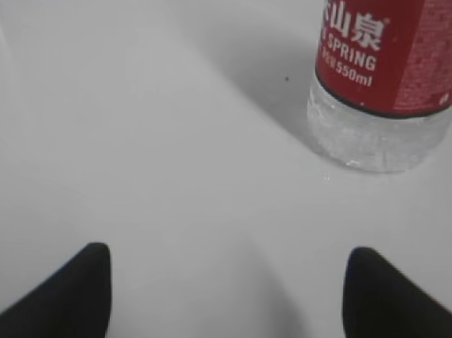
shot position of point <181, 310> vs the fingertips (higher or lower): lower
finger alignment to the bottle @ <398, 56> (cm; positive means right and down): [5.1, -4.8]
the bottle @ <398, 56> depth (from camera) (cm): 14.3
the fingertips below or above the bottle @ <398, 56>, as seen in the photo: below
